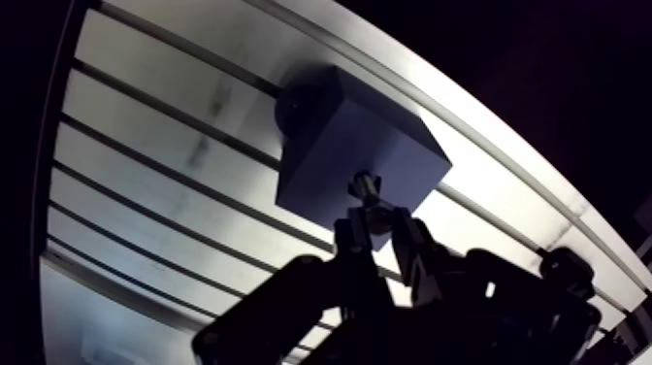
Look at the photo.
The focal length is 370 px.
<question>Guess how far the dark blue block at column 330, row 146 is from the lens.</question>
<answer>around 7.6in</answer>
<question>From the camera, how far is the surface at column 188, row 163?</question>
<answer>around 11.0in</answer>
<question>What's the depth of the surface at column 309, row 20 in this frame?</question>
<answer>around 8.8in</answer>
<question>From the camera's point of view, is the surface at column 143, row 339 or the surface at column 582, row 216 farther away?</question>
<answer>the surface at column 143, row 339</answer>
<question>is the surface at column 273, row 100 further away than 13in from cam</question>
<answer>no</answer>
